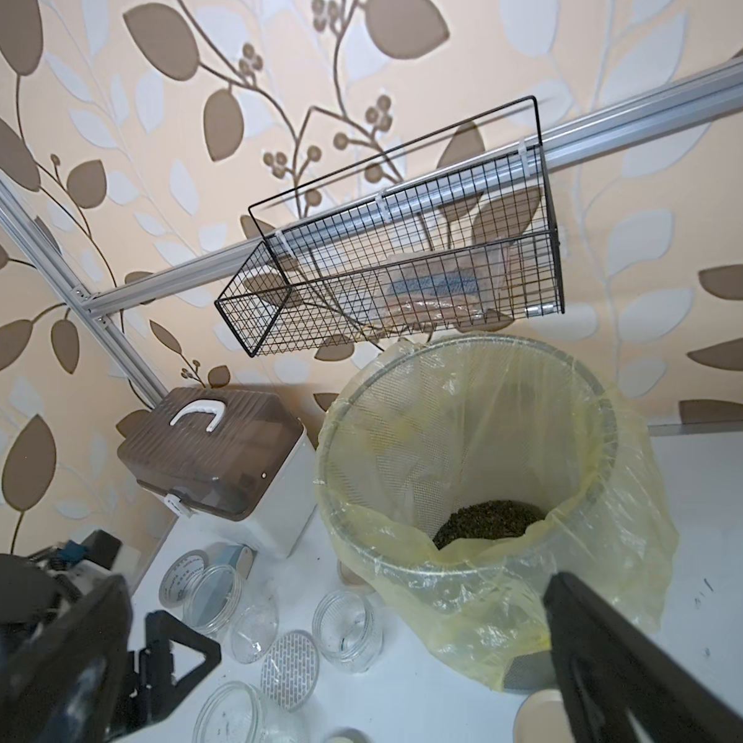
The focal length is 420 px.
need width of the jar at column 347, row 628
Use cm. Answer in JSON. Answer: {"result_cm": 9.0}
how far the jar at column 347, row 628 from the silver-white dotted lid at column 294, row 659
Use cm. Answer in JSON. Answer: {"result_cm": 8.6}
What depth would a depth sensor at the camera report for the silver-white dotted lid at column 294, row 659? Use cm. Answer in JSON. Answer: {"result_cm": 58.1}
